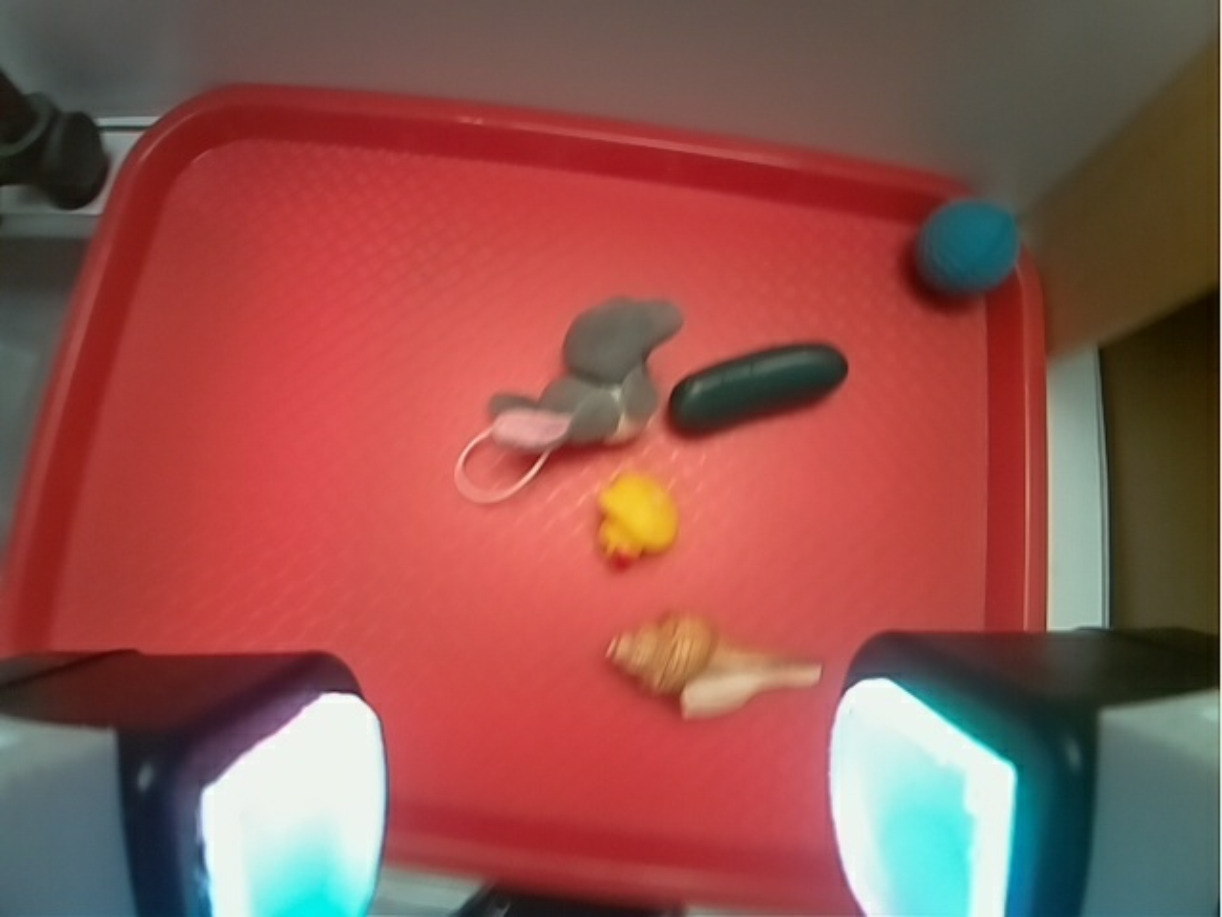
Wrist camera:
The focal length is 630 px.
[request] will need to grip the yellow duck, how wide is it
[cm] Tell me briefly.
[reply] The width of the yellow duck is 3.0 centimeters.
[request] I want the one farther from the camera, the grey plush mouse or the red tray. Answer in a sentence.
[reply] Out of the grey plush mouse and the red tray, the one further from the camera is the red tray.
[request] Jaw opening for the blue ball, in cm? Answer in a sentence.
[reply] Side to side, the width of the blue ball is about 4.2 centimeters.
